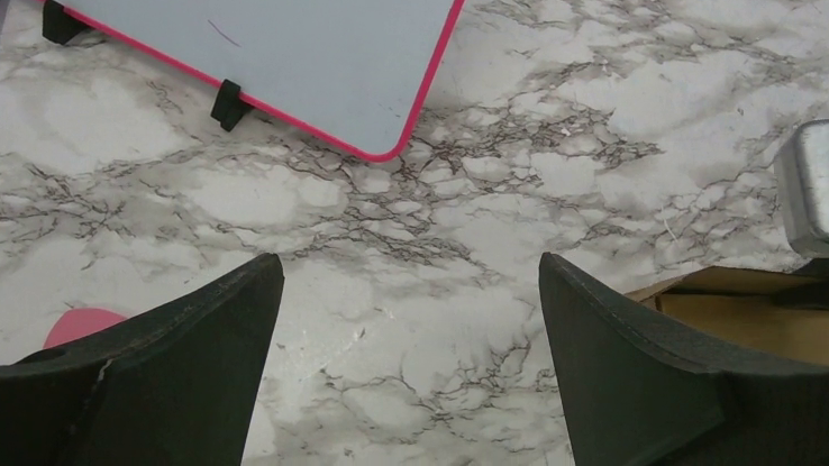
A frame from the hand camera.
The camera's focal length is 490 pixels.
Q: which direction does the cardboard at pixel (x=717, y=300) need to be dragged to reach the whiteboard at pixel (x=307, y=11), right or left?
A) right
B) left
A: B) left
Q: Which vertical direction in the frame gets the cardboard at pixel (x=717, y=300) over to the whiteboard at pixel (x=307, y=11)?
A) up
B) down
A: A) up
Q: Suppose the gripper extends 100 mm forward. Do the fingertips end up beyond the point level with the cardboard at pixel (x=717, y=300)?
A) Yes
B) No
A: A) Yes
